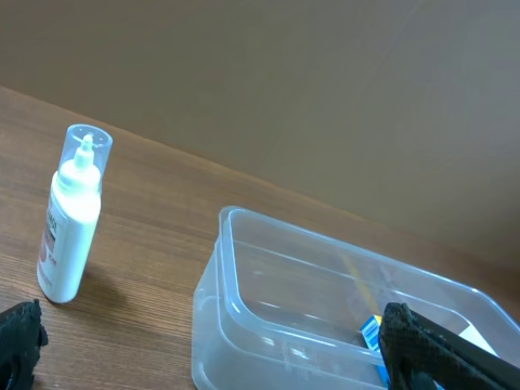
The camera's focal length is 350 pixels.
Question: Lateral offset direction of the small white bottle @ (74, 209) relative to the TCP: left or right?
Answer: Left, as far as I can tell.

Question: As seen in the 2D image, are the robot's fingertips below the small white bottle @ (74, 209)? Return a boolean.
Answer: True.

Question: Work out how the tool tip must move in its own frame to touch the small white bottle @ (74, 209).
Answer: Move 3.7 inches left, 1.6 inches down and 5.4 inches forward.

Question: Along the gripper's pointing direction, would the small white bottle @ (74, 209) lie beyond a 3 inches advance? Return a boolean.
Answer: True

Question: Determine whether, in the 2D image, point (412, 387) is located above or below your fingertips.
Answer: Point (412, 387) appears below the fingertips in the 2D image.

